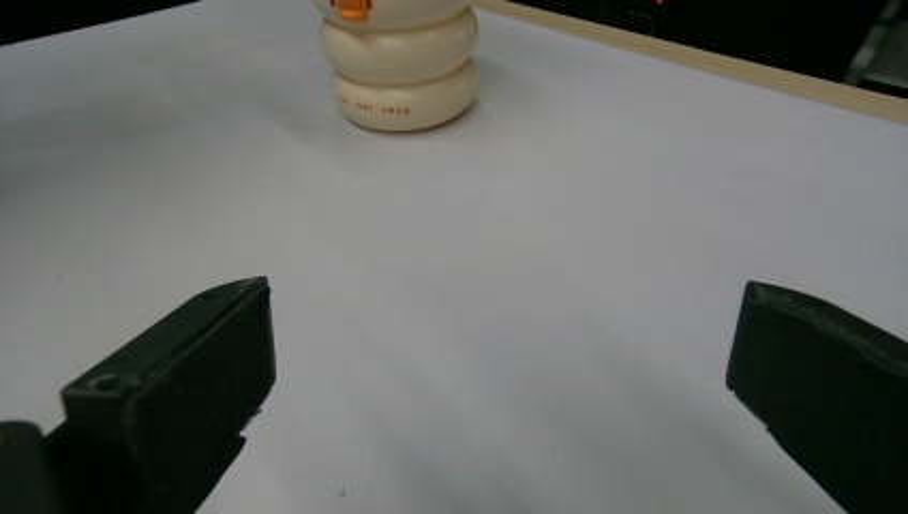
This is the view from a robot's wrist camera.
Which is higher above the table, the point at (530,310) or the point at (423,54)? The point at (423,54) is higher.
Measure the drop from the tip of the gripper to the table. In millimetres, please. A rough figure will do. The drop is 73 mm.
